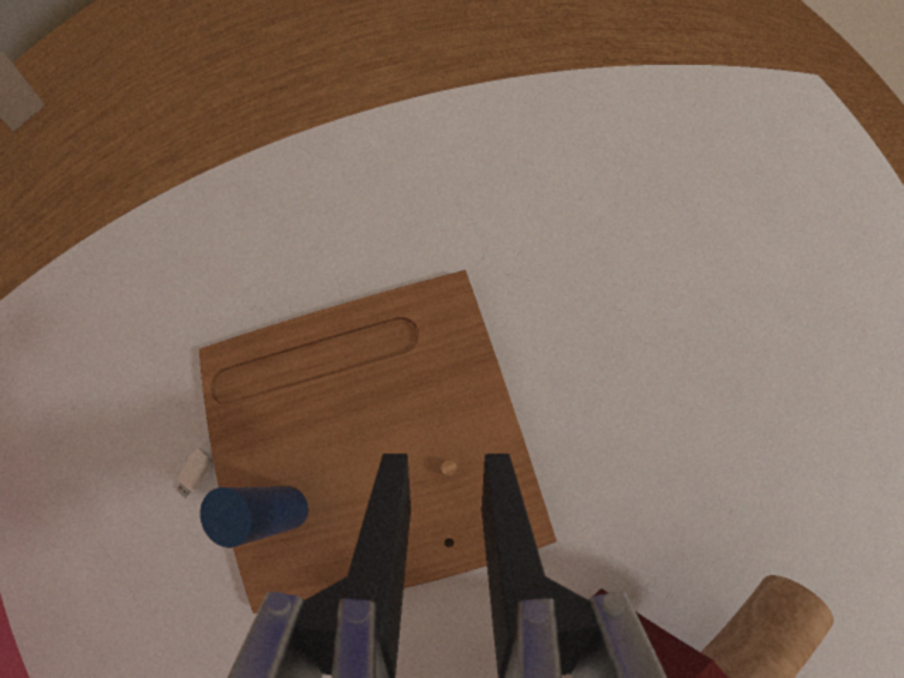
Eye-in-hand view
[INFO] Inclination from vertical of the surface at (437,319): 90°
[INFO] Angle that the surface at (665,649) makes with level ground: 90°
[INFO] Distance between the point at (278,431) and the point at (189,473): 0.06 m
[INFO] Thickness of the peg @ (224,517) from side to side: 0.02 m
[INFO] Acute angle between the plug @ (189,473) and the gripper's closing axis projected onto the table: 59°
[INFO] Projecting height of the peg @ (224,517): 0.07 m
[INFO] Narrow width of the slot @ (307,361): 0.02 m
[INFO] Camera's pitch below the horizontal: 72°
